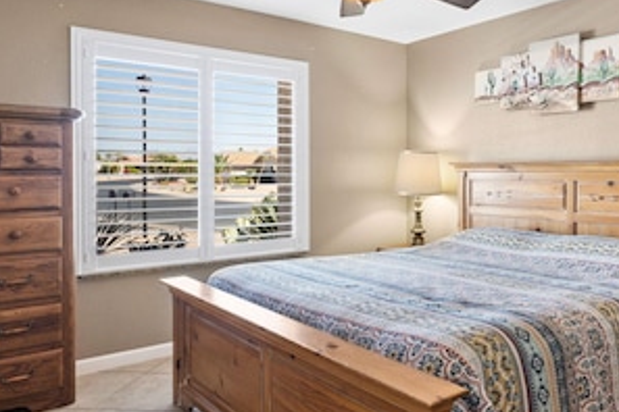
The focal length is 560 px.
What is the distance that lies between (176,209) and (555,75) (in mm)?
2760

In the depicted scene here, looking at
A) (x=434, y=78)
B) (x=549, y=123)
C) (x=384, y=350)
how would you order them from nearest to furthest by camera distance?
(x=384, y=350) → (x=549, y=123) → (x=434, y=78)

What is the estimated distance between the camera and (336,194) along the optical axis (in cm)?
478

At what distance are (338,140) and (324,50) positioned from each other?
743mm

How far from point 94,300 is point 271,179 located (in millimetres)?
1411

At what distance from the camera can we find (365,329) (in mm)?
2037

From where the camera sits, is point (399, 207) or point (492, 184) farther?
point (399, 207)

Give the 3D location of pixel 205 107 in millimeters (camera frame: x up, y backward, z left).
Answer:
(706, -4169, 677)

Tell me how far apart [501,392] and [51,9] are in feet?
11.2

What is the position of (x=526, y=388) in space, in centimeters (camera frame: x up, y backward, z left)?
(-59, -176, -71)

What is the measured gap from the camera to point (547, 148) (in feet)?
12.3

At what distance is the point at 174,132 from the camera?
13.4 ft

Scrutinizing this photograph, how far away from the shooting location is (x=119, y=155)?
3.96 metres

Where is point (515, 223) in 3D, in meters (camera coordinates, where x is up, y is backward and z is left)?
(-0.13, -3.82, -1.48)

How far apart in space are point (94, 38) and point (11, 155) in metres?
1.01

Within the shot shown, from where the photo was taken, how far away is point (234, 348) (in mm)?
2660

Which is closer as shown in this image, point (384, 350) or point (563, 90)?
point (384, 350)

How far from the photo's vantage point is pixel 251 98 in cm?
437

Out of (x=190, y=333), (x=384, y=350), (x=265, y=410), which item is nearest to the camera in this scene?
(x=384, y=350)

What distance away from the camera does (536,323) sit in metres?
1.91

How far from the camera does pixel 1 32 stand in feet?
12.0

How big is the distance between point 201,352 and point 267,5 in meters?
2.45

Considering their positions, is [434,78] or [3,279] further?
[434,78]
